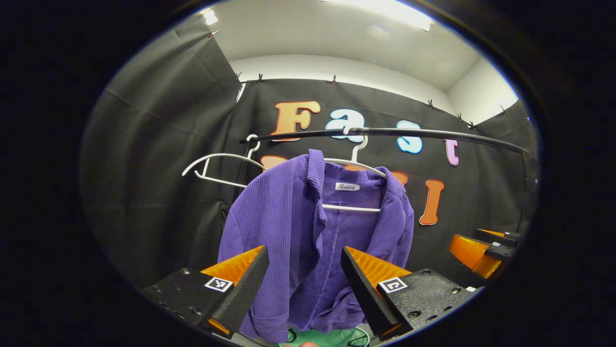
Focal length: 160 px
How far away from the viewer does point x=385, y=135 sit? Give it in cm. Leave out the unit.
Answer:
27.7
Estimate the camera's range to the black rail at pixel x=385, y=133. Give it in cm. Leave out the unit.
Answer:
27.4
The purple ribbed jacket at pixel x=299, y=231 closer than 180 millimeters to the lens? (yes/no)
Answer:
No
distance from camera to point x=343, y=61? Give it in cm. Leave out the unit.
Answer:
104.3
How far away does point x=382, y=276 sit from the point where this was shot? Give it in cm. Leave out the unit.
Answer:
7.6
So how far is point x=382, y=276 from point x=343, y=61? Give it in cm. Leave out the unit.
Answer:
165.1
